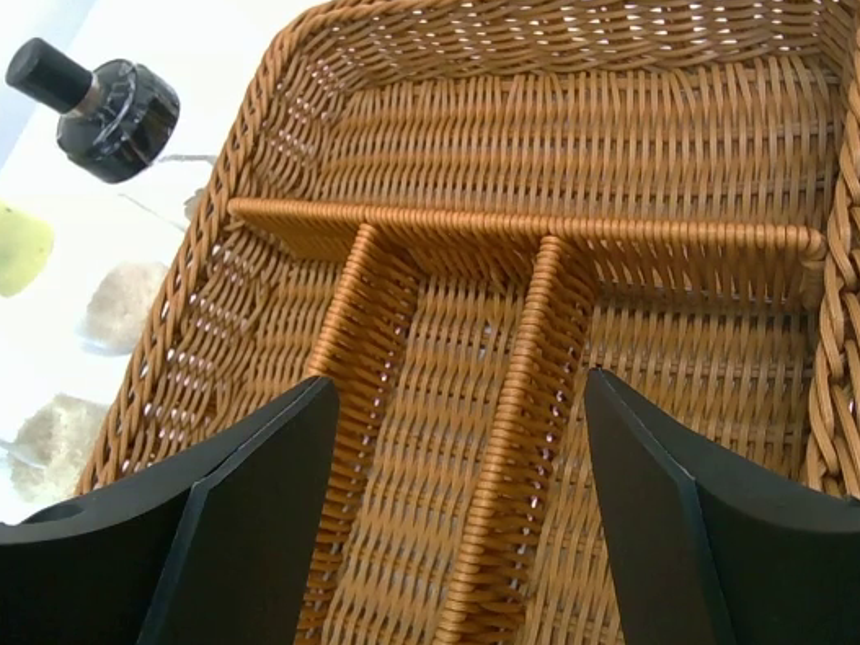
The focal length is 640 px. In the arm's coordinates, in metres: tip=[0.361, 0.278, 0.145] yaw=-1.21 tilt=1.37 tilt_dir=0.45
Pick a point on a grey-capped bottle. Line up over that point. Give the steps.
Grey-capped bottle: pixel (116, 110)
Where the gripper would land: (594, 479)
Error right in the picture ≈ -0.178 m
Error up in the picture ≈ 0.165 m
Picture right, in the arm's axes = (cos(yaw), sin(yaw)) = (cos(-1.21), sin(-1.21)) = (0.353, -0.936)
Picture up, in the arm's axes = (-sin(yaw), cos(yaw)) = (0.936, 0.353)
Move = error right * picture right + error up * picture up = -0.178 * (0.353, -0.936) + 0.165 * (0.936, 0.353) = (0.092, 0.225) m
Goal = tip + move = (0.361, 0.278) + (0.092, 0.225) = (0.453, 0.503) m
Length of the move = sqrt(0.092^2 + 0.225^2) = 0.243 m
Lined up before moving (within 0.02 m)? 0.243 >= 0.02, so no
